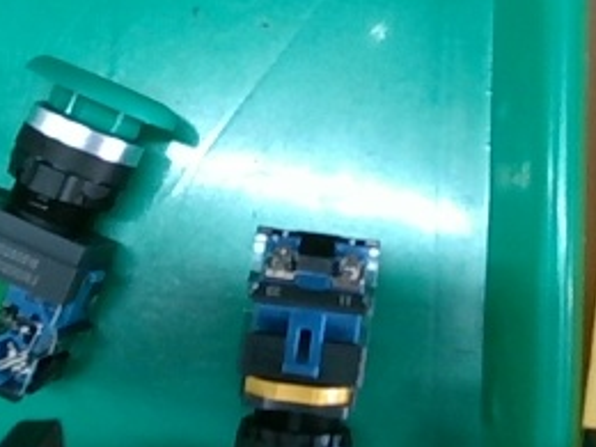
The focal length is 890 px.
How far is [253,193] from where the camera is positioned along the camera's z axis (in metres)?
0.247

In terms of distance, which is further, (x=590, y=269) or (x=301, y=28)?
(x=301, y=28)

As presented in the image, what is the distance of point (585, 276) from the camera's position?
0.221 m

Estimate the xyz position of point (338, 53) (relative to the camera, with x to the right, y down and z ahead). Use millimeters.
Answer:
(11, -48, 245)

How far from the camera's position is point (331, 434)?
0.717 feet

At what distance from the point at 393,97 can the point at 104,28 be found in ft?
0.273

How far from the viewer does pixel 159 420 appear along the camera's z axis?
0.813 ft

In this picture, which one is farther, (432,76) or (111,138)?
(432,76)

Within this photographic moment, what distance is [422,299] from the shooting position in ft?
0.794

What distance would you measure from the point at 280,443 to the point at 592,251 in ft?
0.297

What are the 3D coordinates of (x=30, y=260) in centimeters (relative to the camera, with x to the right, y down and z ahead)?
(-6.4, 0.8, 22.3)

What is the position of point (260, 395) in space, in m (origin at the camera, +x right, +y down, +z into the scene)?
(-0.008, 0.039, 0.210)

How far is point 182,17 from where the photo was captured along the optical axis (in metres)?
0.249

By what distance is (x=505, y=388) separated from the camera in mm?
234

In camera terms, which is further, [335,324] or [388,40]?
[388,40]

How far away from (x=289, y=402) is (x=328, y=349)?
15mm

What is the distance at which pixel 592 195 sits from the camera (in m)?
0.227

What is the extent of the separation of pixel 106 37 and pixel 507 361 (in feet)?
0.461

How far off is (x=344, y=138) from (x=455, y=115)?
31 millimetres

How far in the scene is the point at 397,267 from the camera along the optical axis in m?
0.243

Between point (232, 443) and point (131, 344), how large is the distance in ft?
0.124
